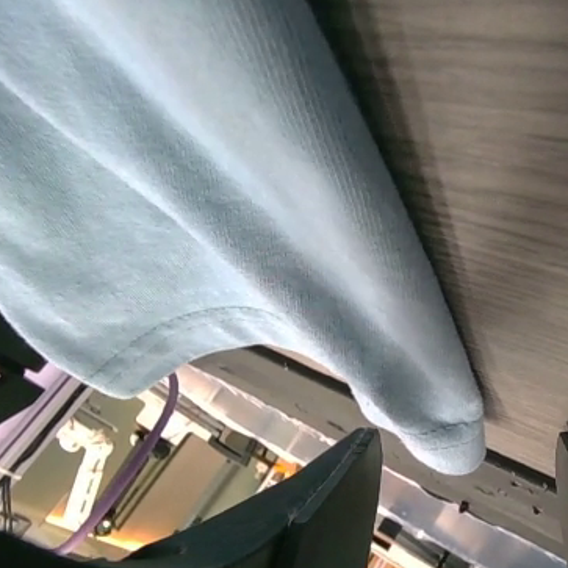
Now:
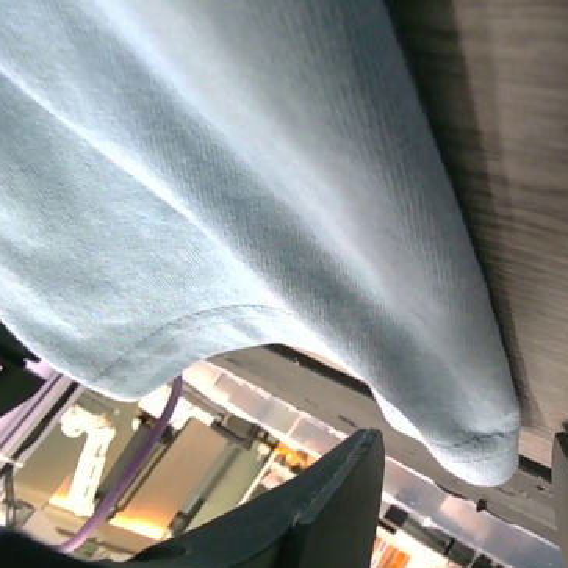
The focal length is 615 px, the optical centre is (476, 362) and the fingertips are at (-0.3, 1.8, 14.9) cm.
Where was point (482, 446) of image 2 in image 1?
[448, 434]
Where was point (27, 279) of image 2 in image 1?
[31, 279]
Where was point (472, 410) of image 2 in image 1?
[437, 400]
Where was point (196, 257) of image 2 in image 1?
[186, 261]
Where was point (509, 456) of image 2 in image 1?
[474, 444]
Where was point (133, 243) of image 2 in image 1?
[128, 247]
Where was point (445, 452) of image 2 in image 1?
[413, 440]
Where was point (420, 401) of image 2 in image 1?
[388, 390]
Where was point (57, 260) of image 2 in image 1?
[58, 262]
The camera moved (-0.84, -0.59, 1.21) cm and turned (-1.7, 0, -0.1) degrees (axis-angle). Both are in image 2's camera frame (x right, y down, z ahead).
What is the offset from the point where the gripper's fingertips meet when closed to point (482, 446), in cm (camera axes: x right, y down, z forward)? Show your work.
Match in image 1: (448, 434)
Lens distortion: small
With the camera's turn undone = (448, 434) rotated by (1.7, 0, 0.1) degrees = (448, 416)
Shift in x = 448 - 482 = -34 px
Pixels from centre = 448 - 476 = -28 px
Depth = (focal length · move right - pixels from centre · move ahead) / shift = (615 · (-0.84) - (-28) · 1.21) / (-34) = (-516.6 - (-33.88)) / (-34) = -482.72 / (-34) = 14.2 cm
Right of the camera = (x - centre x) · depth / focal length = (482 - 476) · 14.2 / 615 = 0.1 cm
Down from the camera = (y - centre y) · depth / focal length = (446 - 362) · 14.2 / 615 = 1.9 cm
From the fingertips = (right, down, depth) - fingertips = (0.1, 1.9, 14.2) - (-0.3, 1.8, 14.9) = (0.4, 0.1, -0.7) cm
If I closed now, would that point be between the fingertips? yes
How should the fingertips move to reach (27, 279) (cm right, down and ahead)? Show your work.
Match in image 1: (31, 279)
Lens distortion: small
With the camera's turn undone = (31, 279) rotated by (1.7, 0, 0.1) degrees = (29, 260)
Shift in y = 260 - 279 = -19 px
Pixels from centre = 260 - 362 = -102 px
Depth = (focal length · move down - pixels from centre · move ahead) / shift = (615 · (-0.59) - (-102) · 1.21) / (-19) = (-362.85 - (-123.42)) / (-19) = -239.43 / (-19) = 12.6 cm
Right of the camera = (x - centre x) · depth / focal length = (27 - 476) · 12.6 / 615 = -9.2 cm
Down from the camera = (y - centre y) · depth / focal length = (279 - 362) · 12.6 / 615 = -1.7 cm
From the fingertips = (right, down, depth) - fingertips = (-9.2, -1.7, 12.6) - (-0.3, 1.8, 14.9) = (-8.9, -3.5, -2.3) cm
If I closed now, would that point be between the fingertips? no
